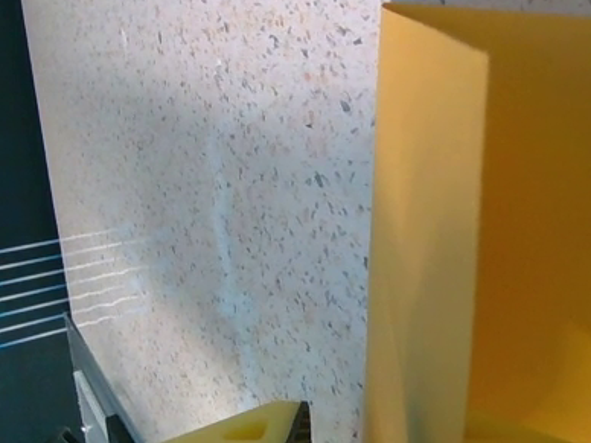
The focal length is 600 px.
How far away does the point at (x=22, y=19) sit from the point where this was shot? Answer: I'd estimate 610 mm.
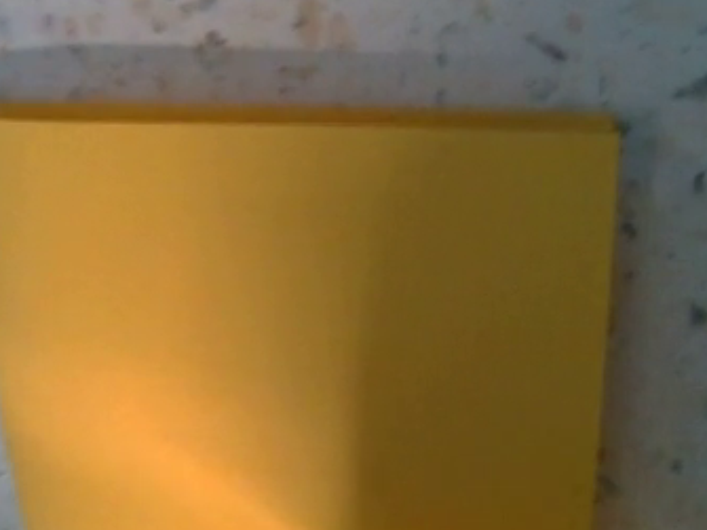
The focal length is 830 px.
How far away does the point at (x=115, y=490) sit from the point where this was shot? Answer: I'd estimate 124 mm.
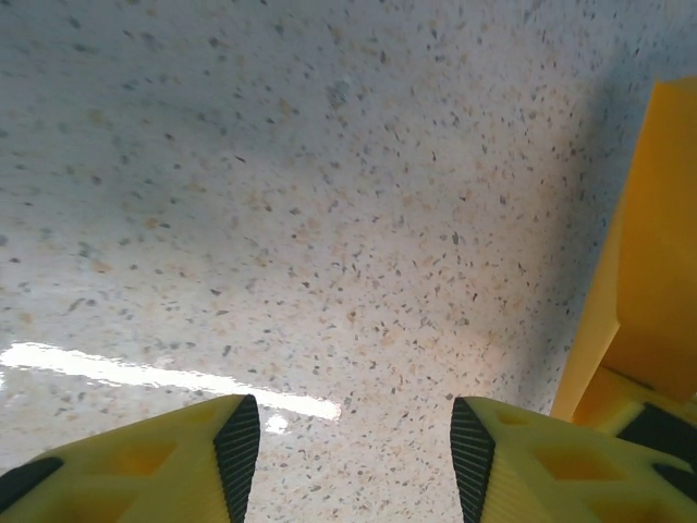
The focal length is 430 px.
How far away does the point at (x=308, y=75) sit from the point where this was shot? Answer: I'd estimate 133 mm.
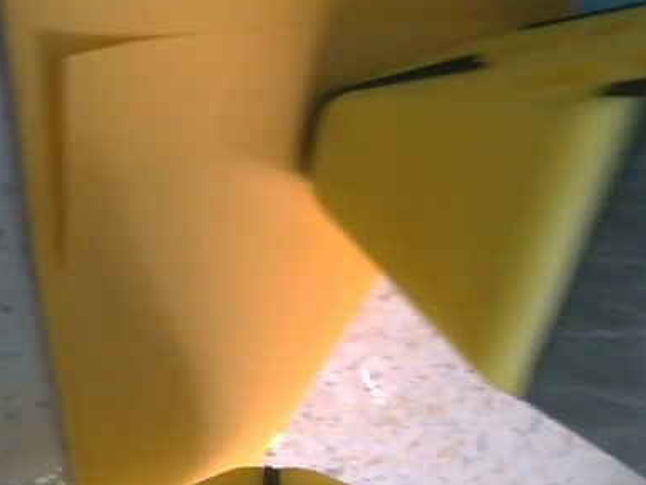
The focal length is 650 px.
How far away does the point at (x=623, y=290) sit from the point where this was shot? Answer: I'd estimate 70 mm.
